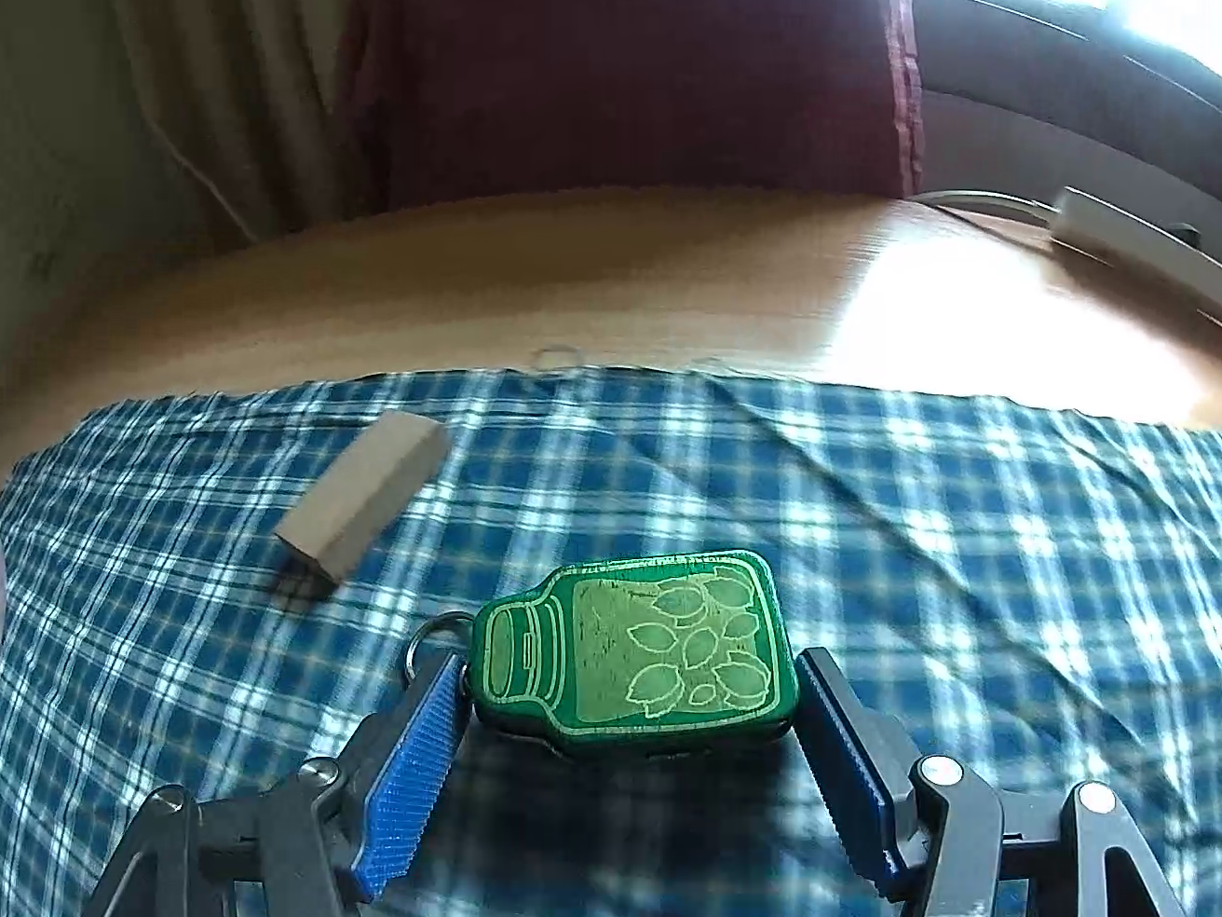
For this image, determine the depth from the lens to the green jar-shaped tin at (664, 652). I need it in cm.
10.5 centimetres or so.
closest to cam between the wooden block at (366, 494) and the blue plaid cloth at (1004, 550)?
The blue plaid cloth is closer to the camera.
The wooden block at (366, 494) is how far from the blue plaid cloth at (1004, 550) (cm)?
Just about 19.0 centimetres.
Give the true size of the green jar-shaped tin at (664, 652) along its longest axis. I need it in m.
0.064 metres.
